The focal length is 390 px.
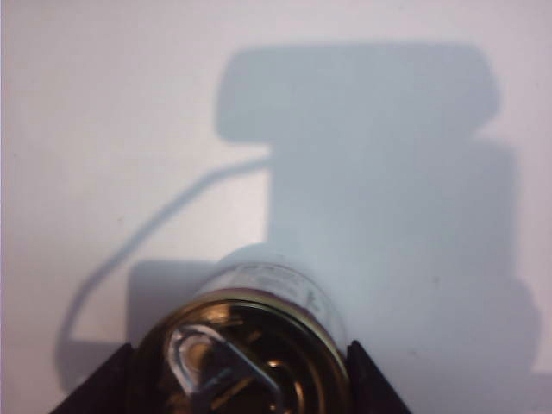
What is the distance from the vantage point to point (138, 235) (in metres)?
0.129

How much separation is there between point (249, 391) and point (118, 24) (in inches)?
4.45

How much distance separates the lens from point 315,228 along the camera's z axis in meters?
0.122

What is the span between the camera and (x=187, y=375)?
9.1 centimetres

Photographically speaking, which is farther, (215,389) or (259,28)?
(259,28)

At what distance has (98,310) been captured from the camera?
0.438 feet

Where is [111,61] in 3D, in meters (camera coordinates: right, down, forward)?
(-0.054, -0.046, 0.125)

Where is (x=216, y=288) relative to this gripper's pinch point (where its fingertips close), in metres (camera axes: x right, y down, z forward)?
(-0.009, -0.014, 0.013)

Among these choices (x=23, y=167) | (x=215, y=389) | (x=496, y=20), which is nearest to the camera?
(x=215, y=389)

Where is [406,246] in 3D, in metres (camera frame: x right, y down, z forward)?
(0.038, 0.012, 0.119)

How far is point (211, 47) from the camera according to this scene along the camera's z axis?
12.0 centimetres

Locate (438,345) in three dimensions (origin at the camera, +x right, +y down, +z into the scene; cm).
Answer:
(4.8, 4.3, 12.0)

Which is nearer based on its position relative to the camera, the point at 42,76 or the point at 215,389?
the point at 215,389

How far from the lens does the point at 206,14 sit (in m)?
0.120

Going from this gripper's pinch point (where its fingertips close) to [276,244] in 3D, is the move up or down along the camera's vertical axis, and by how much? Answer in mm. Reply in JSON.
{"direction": "up", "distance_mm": 25}

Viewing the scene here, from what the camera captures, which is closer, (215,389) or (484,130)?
(215,389)

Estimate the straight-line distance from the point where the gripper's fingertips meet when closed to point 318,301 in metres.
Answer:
0.029

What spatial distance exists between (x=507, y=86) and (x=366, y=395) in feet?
0.299

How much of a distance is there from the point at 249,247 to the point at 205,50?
63 millimetres

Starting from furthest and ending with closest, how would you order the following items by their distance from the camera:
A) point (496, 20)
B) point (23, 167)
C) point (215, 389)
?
1. point (23, 167)
2. point (496, 20)
3. point (215, 389)

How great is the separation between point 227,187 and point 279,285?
38mm

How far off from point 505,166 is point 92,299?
0.137 metres

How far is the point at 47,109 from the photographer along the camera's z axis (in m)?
0.129

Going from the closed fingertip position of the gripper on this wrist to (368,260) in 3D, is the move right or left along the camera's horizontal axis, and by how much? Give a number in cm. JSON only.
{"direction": "right", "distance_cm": 3.6}

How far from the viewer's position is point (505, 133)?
0.112 meters

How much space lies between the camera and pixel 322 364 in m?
0.092

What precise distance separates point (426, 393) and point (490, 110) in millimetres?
87
